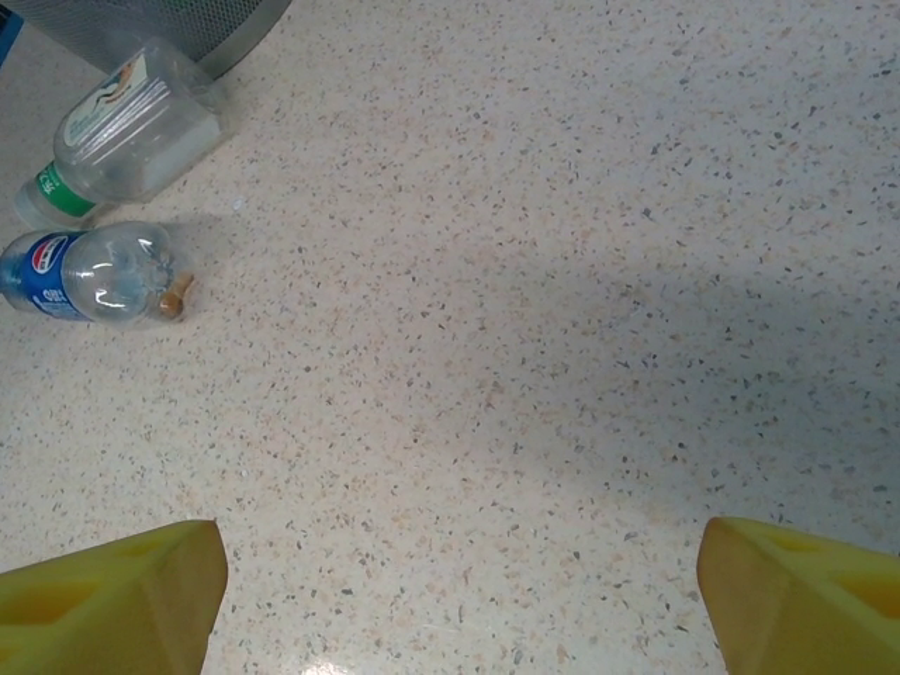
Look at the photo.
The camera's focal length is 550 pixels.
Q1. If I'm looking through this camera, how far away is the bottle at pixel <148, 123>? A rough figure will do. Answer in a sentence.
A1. The range from the camera to the bottle at pixel <148, 123> is 34 cm.

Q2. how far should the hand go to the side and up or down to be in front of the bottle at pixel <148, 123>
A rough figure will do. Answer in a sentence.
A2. Centering the claw on the bottle at pixel <148, 123> means moving it 19 cm to the left and 4 cm up.

